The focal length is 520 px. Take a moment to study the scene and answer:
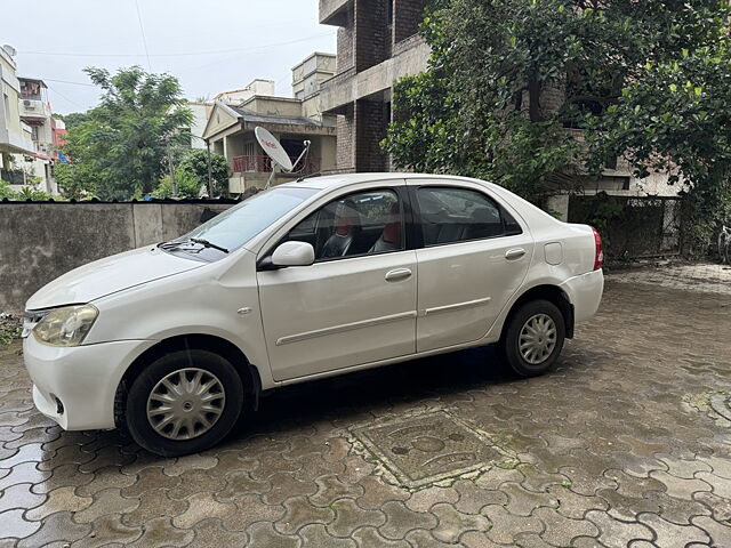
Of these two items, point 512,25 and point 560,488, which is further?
point 512,25

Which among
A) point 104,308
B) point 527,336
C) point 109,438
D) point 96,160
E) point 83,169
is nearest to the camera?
point 104,308

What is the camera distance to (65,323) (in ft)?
9.41

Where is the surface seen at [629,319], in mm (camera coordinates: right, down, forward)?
(3281, 560, 6480)

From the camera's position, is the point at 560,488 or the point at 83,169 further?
the point at 83,169

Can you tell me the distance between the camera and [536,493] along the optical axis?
108 inches

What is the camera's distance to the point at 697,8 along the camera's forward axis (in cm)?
769

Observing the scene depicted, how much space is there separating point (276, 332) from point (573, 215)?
26.5 ft

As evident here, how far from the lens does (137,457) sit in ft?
10.3

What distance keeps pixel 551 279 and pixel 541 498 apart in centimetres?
199

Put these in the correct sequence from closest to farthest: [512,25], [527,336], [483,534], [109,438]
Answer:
1. [483,534]
2. [109,438]
3. [527,336]
4. [512,25]

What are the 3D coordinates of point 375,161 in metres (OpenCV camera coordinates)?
(0.28, -3.23, 15.00)

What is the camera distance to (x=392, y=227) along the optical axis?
3.71 metres

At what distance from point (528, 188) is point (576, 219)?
2234 millimetres

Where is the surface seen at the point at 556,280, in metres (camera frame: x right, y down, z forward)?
(1.56, 0.05, 4.26)

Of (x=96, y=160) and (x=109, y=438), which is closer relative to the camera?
(x=109, y=438)

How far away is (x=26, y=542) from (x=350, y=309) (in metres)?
2.04

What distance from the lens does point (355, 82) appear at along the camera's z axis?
1402cm

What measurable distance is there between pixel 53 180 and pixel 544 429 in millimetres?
54097

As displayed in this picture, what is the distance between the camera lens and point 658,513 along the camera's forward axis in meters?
2.57

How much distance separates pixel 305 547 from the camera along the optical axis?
2348 mm

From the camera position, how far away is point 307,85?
2930 centimetres

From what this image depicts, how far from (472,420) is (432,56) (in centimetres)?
690
